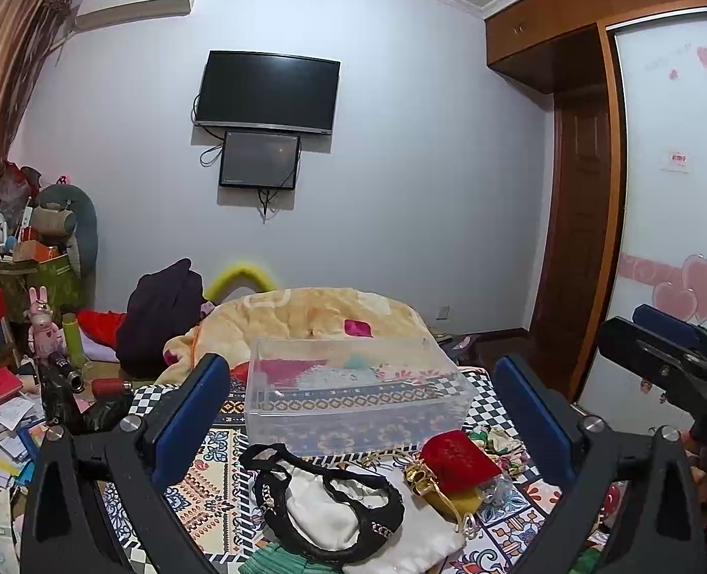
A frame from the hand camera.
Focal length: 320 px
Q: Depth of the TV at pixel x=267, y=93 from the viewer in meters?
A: ~1.36 metres
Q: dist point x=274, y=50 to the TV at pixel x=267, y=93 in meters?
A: ~0.31 metres
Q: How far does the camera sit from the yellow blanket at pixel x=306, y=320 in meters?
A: ~0.93 metres
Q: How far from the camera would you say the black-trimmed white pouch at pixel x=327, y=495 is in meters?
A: ~0.22 metres
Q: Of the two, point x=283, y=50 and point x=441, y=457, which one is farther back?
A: point x=283, y=50
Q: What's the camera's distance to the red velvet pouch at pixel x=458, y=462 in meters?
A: ~0.25 metres
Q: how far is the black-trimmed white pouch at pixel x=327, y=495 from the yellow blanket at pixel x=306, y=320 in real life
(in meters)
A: ~0.73 metres
